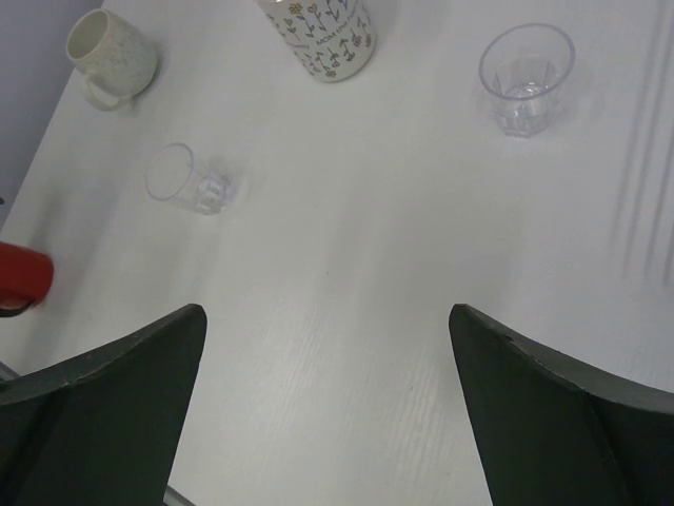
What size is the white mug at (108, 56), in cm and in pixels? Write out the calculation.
True size ≈ 10.8 cm
Edges: (80, 85), (137, 28)
Apparent size = sqrt((137 - 80)^2 + (85 - 28)^2) = 81 px
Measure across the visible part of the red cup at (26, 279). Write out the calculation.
True size ≈ 7.8 cm
Edges: (26, 249), (26, 308)
Apparent size = 308 - 249 = 59 px
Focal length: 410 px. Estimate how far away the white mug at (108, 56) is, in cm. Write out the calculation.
Depth = focal length * true size / apparent size = 410 * 10.8 / 81 = 54.7 cm
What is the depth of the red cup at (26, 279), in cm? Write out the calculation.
Depth = focal length * true size / apparent size = 410 * 7.8 / 59 = 54.2 cm
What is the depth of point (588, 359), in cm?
29.5
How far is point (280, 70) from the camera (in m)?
0.488
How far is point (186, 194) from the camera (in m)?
0.419
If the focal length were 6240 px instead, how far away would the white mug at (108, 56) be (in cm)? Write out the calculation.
Depth = focal length * true size / apparent size = 6240 * 10.8 / 81 = 832.0 cm
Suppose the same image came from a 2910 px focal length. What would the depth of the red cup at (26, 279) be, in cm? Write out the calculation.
Depth = focal length * true size / apparent size = 2910 * 7.8 / 59 = 384.7 cm
